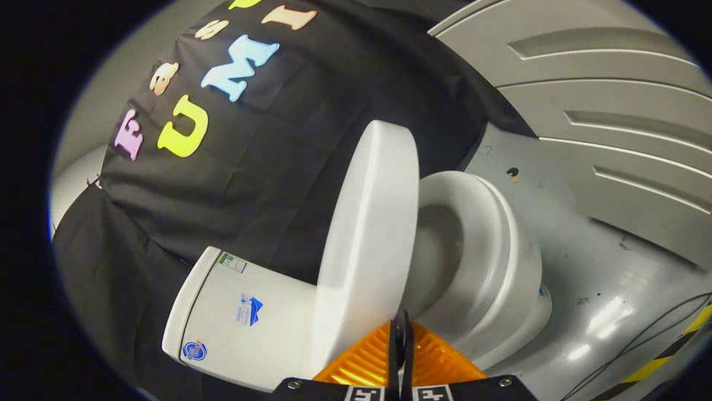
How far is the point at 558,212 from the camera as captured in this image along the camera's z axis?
50.7 cm

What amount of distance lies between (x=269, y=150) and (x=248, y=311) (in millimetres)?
814

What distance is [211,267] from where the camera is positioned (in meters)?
0.470

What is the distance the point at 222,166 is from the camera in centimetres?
102.1

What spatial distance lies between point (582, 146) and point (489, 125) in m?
1.008

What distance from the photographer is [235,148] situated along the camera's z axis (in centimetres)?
100.7

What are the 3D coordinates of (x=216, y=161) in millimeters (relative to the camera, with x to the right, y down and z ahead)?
(-681, -228, 1011)

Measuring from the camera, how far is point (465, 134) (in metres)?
1.094

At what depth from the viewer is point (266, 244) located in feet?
3.780

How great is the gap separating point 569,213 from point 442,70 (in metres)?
0.925

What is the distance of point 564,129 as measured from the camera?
8.56 inches

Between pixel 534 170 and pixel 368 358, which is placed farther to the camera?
pixel 534 170

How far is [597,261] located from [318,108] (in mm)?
1172

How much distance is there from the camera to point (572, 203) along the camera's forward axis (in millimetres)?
475

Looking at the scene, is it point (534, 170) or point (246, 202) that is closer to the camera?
point (534, 170)

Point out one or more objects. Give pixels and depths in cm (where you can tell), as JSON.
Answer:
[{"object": "cistern", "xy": [235, 316], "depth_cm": 38.8}, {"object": "ribbed grey wall panel", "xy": [617, 117]}, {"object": "seat ring", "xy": [492, 256]}, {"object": "yellow-black striped tape", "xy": [669, 352]}]

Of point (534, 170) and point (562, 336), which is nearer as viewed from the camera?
point (562, 336)

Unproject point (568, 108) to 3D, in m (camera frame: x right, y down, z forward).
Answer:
(0.230, -0.134, 0.174)
